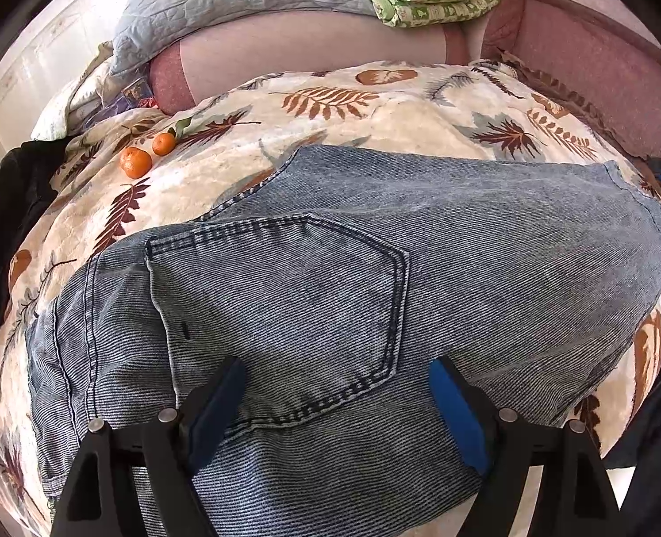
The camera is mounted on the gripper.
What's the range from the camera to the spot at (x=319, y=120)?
The range from the camera to the spot at (x=319, y=120) is 0.286 m.

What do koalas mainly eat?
Eucalyptus leaves

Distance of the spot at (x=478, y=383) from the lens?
From the look of it, the spot at (x=478, y=383) is 0.092 m from the camera.

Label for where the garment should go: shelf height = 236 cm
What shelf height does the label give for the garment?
The label gives a shelf height of 236 cm.

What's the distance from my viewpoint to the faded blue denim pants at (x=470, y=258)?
In camera coordinates, the faded blue denim pants at (x=470, y=258) have a depth of 0.129 m.

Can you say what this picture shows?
A gripper is over a piece of denim clothing with a large pocket, lying on leaf-patterned fabric with two small citrus fruits nearby.

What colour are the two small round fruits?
The two small round fruits are orange.

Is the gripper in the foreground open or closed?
Open

